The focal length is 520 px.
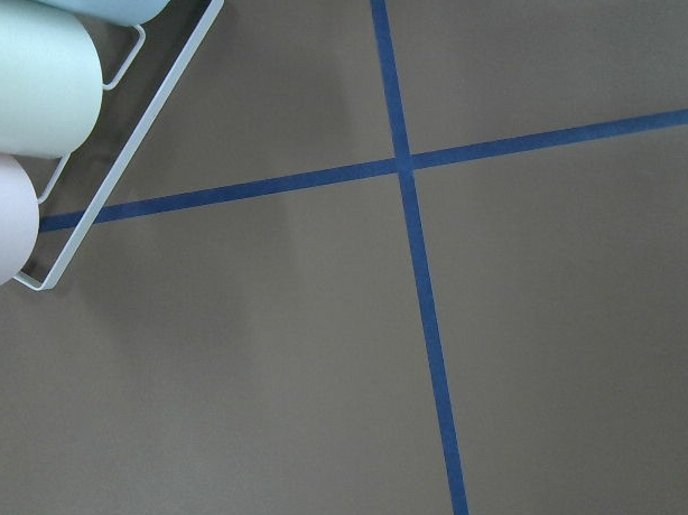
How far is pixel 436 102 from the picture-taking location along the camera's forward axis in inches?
13.41

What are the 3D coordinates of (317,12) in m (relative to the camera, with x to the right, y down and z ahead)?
(-0.017, -0.160, 0.341)

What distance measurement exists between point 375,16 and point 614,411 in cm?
30.2

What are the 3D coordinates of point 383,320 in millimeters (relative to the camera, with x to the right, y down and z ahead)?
(26, 42, 343)

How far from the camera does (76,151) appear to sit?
344 mm

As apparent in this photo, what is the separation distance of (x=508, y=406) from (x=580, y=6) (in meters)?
0.266

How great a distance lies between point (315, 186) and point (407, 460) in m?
0.191

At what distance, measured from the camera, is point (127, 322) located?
34.6 cm

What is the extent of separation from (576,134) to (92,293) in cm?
33.5

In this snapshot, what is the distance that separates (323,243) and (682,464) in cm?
27.8

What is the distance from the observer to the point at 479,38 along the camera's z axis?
0.340 m

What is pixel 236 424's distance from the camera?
1.134 ft

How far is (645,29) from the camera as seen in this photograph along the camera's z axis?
33.8 cm

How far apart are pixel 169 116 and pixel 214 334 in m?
0.146

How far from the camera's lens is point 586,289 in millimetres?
341

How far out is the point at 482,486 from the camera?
343mm

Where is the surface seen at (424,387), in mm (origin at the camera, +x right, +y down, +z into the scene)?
(53, 86, 343)

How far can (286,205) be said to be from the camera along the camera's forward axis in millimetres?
343
